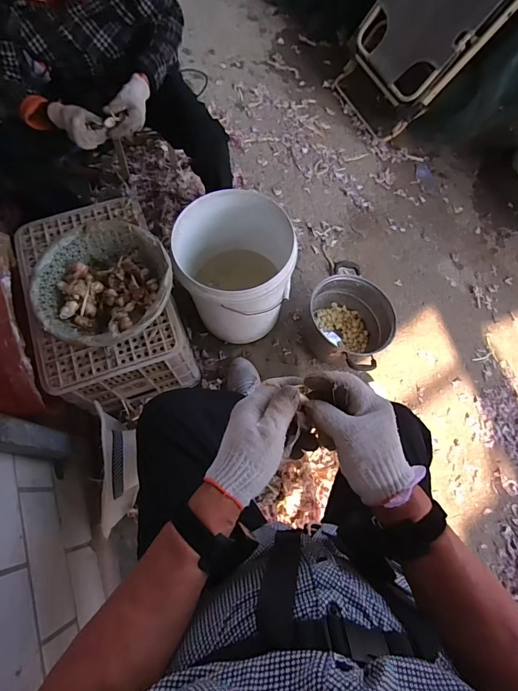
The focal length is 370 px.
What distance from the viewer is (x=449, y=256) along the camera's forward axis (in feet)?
5.940

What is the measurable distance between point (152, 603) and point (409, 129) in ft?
8.425

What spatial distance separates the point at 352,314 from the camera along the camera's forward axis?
1.451m

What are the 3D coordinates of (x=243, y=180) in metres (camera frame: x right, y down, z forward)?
(-0.068, -0.739, 1.715)

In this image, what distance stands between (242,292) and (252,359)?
39.2 cm

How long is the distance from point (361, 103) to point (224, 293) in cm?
218.7

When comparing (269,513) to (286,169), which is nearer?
(269,513)

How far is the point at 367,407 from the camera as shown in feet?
1.345

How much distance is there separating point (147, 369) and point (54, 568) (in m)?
0.519

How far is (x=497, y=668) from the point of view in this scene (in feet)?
1.036

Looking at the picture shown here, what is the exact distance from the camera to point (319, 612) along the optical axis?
325mm

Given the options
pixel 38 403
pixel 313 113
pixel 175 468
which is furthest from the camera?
pixel 313 113

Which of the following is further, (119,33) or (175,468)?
(119,33)

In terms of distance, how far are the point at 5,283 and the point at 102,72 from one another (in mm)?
769

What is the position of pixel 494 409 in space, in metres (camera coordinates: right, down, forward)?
(0.914, 0.250, 1.444)

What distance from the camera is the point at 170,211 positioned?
1471 millimetres

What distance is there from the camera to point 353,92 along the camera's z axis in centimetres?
243.5

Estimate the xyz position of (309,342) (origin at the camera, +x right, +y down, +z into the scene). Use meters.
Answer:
(0.180, -0.007, 1.325)

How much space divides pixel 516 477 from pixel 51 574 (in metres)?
1.496

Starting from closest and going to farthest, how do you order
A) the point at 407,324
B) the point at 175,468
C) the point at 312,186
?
the point at 175,468 → the point at 407,324 → the point at 312,186

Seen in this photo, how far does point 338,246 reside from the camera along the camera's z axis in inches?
65.69

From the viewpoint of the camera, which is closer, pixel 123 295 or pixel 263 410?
pixel 263 410

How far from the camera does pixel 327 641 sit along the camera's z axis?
29.4 centimetres
